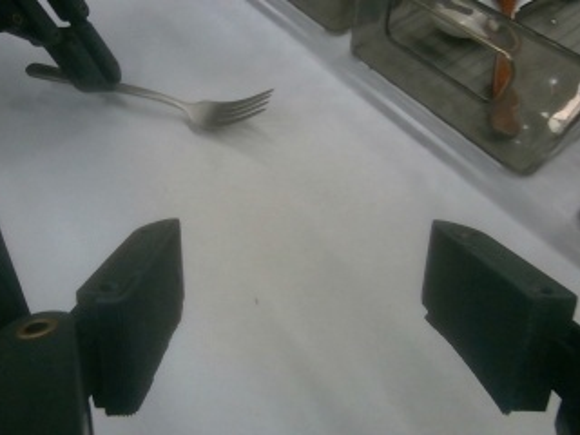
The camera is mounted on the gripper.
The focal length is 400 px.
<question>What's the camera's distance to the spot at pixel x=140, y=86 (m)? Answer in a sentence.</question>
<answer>The distance between the lens and the spot at pixel x=140, y=86 is 0.285 metres.</answer>
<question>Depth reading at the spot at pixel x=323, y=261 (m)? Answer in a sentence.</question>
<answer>In camera coordinates, the spot at pixel x=323, y=261 has a depth of 0.211 metres.</answer>
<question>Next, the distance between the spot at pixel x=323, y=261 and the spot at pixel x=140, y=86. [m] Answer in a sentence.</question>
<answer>The spot at pixel x=140, y=86 lies at a distance from the spot at pixel x=323, y=261 of about 0.191 metres.</answer>
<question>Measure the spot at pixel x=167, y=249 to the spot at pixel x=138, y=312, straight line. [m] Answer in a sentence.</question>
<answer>The spot at pixel x=138, y=312 lies at a distance from the spot at pixel x=167, y=249 of about 0.019 metres.</answer>
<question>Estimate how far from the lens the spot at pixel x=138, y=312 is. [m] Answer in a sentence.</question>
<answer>The camera is separated from the spot at pixel x=138, y=312 by 0.070 metres.</answer>
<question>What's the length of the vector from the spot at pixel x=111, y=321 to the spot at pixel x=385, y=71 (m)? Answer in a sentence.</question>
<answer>The 3D distance between the spot at pixel x=111, y=321 and the spot at pixel x=385, y=71 comes to 0.253 metres.</answer>
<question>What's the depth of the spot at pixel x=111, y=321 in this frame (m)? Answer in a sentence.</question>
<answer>The spot at pixel x=111, y=321 is at a depth of 0.064 metres.</answer>
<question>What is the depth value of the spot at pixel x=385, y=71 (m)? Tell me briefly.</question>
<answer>The spot at pixel x=385, y=71 sits 0.268 metres from the camera.</answer>
